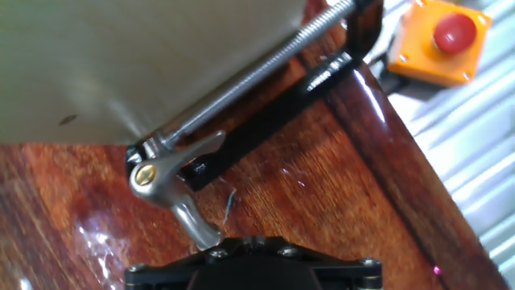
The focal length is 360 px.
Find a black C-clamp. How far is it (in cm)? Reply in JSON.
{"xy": [265, 109], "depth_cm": 38.8}
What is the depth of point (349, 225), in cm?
42.3
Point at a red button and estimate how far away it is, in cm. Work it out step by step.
Position in the image: (438, 36)
Endpoints: (437, 47), (471, 20)
Size in pixels = √((471 − 437)² + (47 − 20)²) = 43 px
Real size ≈ 3.9 cm
Distance = focal length × real size ÷ size in pixels = 360 × 3.9 ÷ 43 = 32.7 cm
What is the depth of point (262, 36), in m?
0.262
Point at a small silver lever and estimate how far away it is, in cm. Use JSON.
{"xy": [173, 193], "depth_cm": 25.4}
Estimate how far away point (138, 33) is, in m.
0.146
